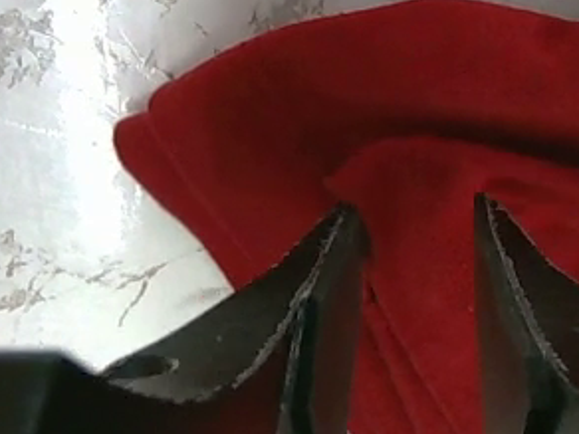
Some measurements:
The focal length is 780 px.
(1) Give me the depth of the spot at pixel (463,286). In cm, please.
Solution: 17.1
(2) Distance from the spot at pixel (463,286) to the spot at pixel (191,294)? In cm, please.
Solution: 5.9
(3) Are the camera and the spot at pixel (191,294) separated by more than 9.9 cm? (Y/N)
Solution: Y.
